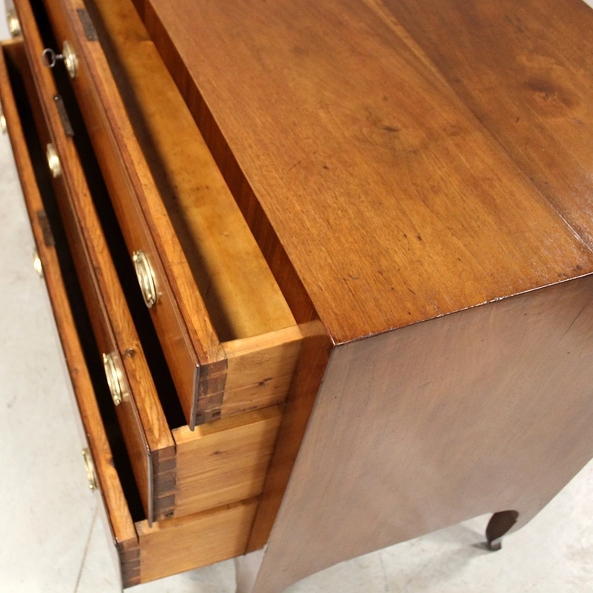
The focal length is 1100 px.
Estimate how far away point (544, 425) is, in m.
1.341
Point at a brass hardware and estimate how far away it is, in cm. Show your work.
Location: (145, 277)
Edges: (138, 249), (152, 306)
Apparent span = √((152 − 138)² + (306 − 249)²) = 59 px
Real span ≈ 6.5 cm
Distance = focal length × real span ÷ apparent span = 1100 × 6.5 ÷ 59 = 121.2 cm
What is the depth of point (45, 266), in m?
1.611
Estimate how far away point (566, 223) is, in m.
1.151
